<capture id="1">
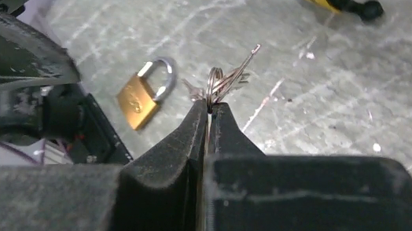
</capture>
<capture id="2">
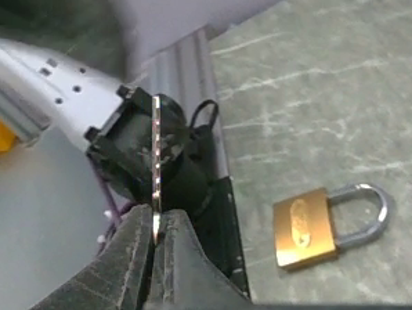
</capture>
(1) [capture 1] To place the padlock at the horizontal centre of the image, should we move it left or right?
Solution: Right.
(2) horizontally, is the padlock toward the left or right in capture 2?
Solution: Right.
